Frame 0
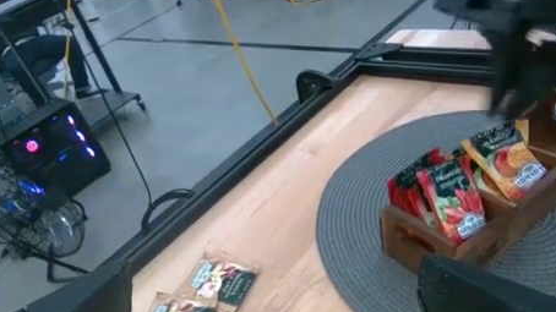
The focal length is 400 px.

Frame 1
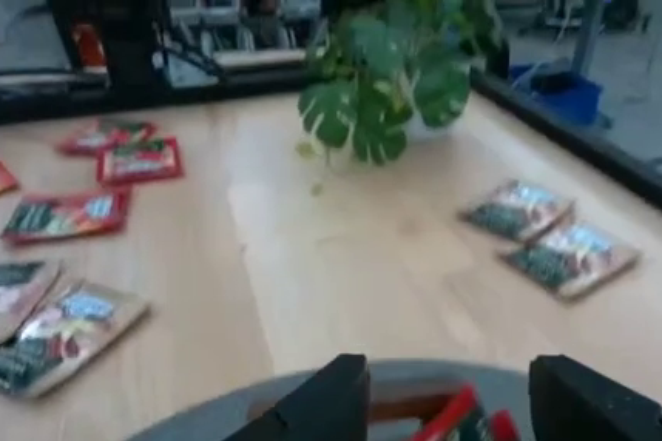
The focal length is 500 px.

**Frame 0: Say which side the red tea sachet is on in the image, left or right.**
right

